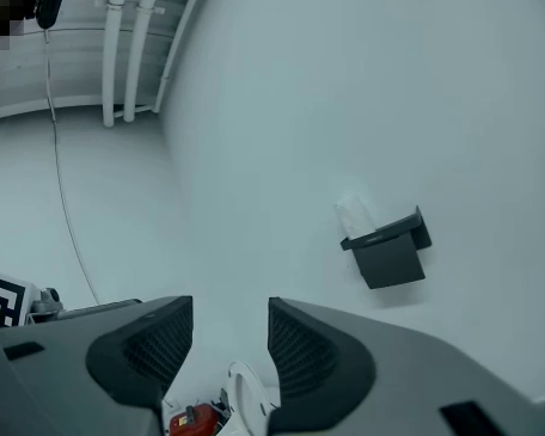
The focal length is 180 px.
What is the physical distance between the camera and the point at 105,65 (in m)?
0.61

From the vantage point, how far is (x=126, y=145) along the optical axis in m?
1.13

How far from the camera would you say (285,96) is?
544 mm

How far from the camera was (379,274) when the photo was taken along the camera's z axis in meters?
0.40

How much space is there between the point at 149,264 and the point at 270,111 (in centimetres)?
111.0

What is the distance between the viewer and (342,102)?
0.44m

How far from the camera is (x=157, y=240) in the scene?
1.06 metres

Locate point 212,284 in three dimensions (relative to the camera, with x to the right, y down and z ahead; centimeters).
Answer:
(-40.7, 47.7, 118.0)

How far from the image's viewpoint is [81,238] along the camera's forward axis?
2.418ft

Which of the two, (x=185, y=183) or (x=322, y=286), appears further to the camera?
(x=185, y=183)

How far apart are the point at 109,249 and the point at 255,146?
1.07 meters

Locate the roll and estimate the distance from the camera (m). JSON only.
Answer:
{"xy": [356, 214], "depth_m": 0.444}

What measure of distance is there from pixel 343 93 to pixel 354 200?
0.939ft

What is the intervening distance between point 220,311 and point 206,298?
0.14 meters

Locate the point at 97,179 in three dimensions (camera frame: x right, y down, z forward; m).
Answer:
(-1.245, -0.272, 0.904)

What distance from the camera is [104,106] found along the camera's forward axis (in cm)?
86.9

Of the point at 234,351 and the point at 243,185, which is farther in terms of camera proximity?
the point at 234,351

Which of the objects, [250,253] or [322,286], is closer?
[322,286]
